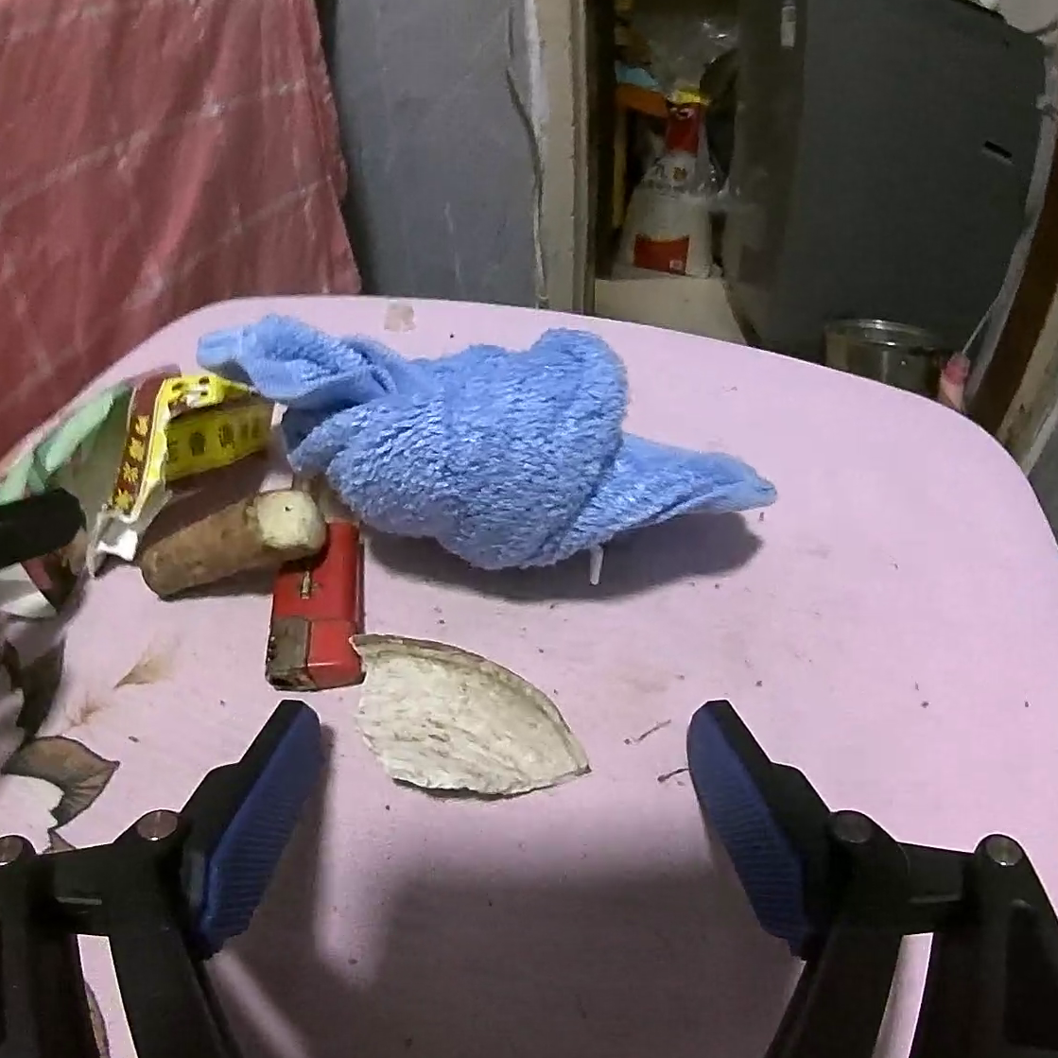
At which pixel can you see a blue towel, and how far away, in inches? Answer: (494, 451), 4.6 in
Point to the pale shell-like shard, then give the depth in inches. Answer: (466, 725), 4.7 in
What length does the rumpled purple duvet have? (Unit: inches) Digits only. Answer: not in the image
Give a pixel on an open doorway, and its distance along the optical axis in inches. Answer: (788, 111), 27.0 in
